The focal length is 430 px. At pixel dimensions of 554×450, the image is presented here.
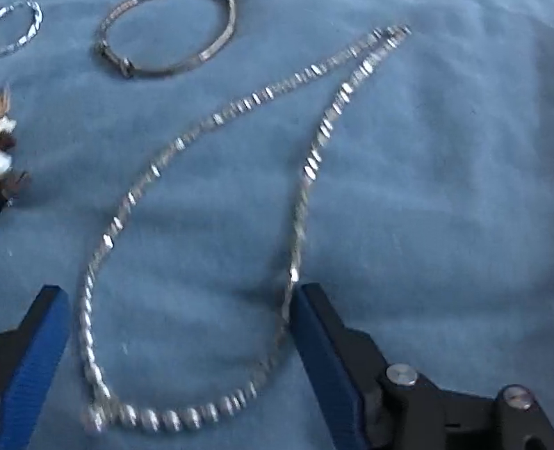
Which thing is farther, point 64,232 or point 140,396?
point 64,232

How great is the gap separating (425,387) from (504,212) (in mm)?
73

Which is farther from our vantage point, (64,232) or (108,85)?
(108,85)

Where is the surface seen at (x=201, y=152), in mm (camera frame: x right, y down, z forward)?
(-26, -25, 145)

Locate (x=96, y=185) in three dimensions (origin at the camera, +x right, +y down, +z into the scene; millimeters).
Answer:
(-65, -14, 144)

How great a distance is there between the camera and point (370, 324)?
4.57 inches

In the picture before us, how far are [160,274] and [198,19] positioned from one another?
12.3 centimetres

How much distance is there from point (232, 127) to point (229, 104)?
11 mm

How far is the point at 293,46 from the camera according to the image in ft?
0.537

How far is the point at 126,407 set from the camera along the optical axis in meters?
0.110

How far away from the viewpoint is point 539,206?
126mm

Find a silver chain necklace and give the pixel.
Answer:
(227, 142)

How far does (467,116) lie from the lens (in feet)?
0.466

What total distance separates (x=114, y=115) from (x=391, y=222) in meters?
0.113

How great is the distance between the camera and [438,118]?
0.143m

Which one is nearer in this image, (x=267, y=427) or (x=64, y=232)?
(x=267, y=427)

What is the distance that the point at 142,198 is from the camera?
0.457ft

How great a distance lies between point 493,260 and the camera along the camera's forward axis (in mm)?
120
